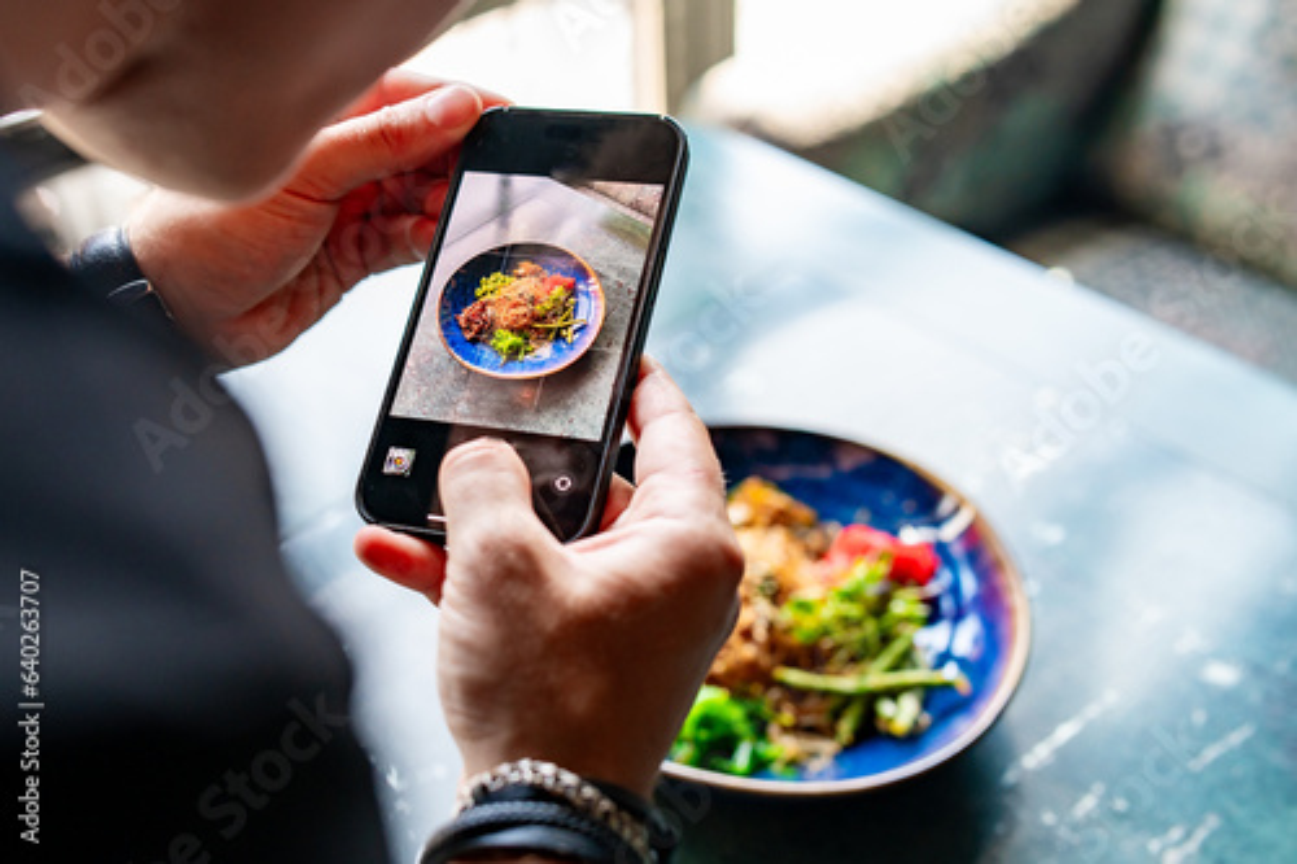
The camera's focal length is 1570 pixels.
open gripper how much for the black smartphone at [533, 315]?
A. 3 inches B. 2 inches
A
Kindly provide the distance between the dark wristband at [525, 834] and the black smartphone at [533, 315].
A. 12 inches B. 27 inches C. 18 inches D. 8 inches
D
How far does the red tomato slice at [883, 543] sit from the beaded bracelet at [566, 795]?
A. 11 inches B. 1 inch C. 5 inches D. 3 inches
A
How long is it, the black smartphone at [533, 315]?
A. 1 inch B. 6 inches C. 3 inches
B
